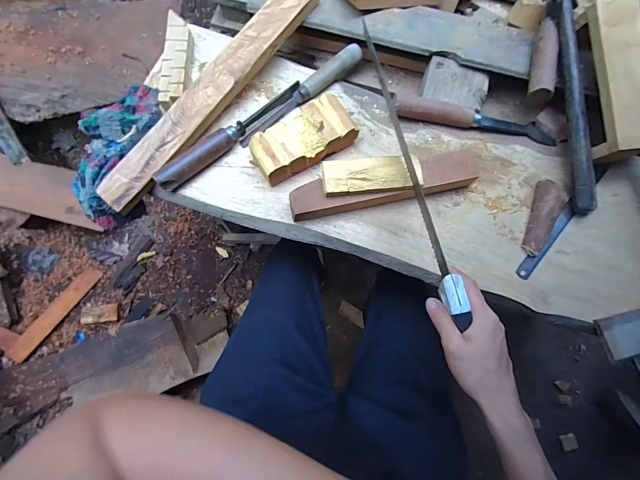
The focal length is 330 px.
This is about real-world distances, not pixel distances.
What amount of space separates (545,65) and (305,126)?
34.5 centimetres

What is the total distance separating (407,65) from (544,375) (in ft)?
3.343

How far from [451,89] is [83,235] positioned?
3.955 ft

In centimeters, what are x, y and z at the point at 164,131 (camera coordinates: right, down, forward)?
(-22.2, -15.6, 47.1)

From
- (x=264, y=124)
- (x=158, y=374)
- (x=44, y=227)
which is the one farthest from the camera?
(x=44, y=227)

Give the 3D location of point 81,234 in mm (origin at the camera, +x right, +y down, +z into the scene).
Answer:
(-814, -18, 1128)

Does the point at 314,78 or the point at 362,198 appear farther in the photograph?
the point at 314,78

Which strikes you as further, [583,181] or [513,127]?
[513,127]

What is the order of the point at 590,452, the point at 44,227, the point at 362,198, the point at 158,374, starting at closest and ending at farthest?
the point at 362,198
the point at 158,374
the point at 590,452
the point at 44,227

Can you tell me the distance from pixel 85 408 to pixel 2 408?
113.5cm

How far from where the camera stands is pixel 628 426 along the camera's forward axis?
3.207ft

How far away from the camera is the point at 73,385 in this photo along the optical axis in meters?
0.829

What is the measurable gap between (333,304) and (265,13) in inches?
31.75

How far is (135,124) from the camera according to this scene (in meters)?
0.480

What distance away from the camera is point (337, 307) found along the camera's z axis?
1.071 metres

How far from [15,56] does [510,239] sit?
4.265 feet

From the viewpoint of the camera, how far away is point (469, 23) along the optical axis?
0.526 m

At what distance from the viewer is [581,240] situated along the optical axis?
474 mm

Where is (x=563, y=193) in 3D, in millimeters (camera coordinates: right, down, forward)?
(366, -70, 495)

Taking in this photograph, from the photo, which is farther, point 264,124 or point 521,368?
point 521,368

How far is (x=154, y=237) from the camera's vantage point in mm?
1129

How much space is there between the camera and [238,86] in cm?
48.6

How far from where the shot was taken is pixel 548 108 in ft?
1.753
